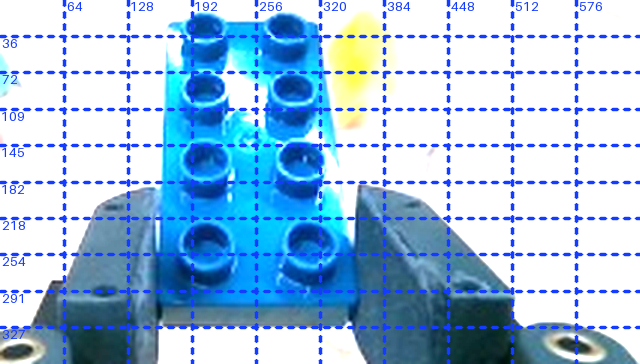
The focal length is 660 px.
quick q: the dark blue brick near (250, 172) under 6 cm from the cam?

No

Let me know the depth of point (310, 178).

11.2 cm

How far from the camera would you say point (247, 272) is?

10.2 cm

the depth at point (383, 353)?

9.2 cm

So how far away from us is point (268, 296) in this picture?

9.8 cm

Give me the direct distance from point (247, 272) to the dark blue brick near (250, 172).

2.7 cm

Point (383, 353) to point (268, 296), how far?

1.9 cm

